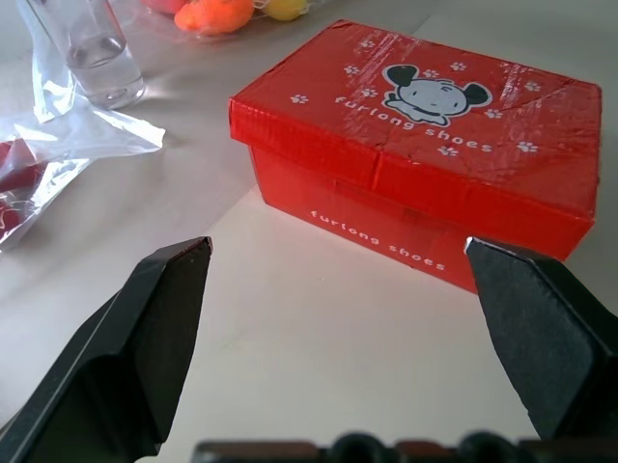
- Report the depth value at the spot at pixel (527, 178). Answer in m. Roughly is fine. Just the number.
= 0.17
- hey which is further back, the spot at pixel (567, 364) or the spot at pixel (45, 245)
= spot at pixel (45, 245)
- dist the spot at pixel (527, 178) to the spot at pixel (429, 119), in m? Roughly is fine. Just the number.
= 0.06
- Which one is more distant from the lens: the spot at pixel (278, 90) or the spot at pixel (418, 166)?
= spot at pixel (278, 90)
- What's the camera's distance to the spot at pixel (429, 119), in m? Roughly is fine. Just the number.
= 0.20
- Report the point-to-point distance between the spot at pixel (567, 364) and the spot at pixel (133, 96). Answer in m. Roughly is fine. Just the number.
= 0.38
